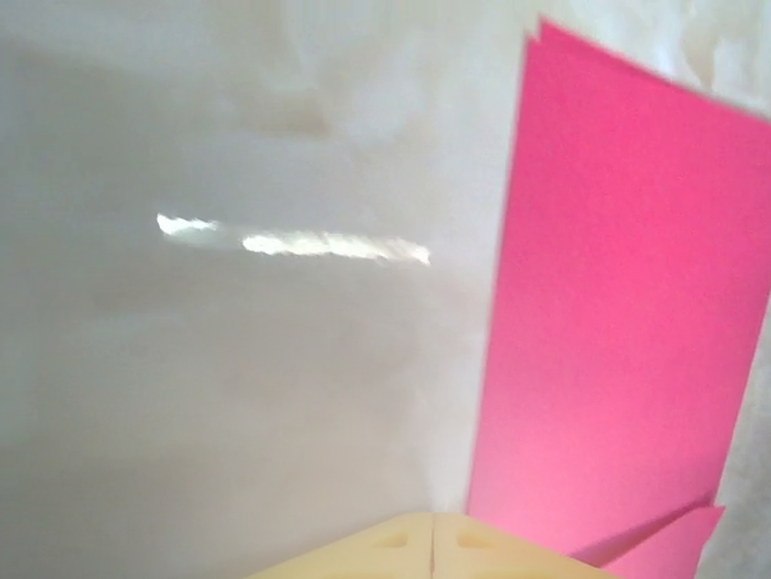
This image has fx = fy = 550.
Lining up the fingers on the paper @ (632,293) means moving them 1.6 inches to the right and 1.2 inches up.
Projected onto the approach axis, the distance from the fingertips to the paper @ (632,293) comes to 1.4 inches.
